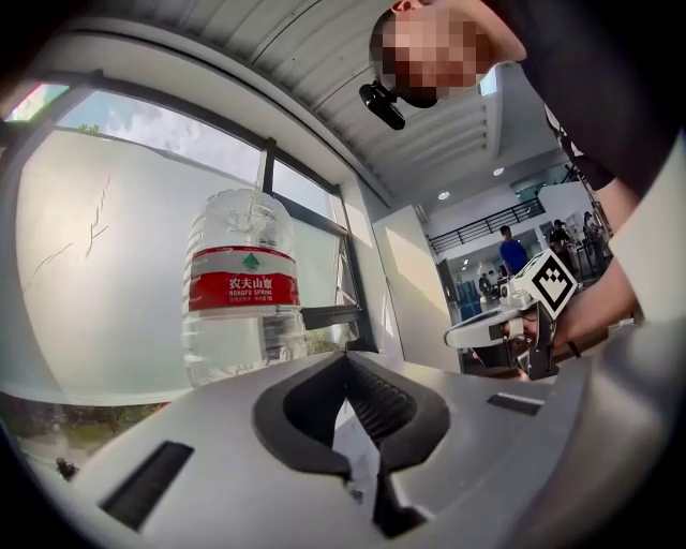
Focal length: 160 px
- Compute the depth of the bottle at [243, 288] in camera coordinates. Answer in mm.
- 220 mm
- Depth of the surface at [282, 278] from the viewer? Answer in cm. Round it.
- 28 cm
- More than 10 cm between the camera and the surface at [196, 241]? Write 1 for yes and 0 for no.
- 1
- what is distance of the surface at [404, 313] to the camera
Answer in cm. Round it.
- 122 cm
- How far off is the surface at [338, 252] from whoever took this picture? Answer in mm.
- 1507 mm
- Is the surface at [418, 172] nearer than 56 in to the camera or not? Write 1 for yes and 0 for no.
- 0
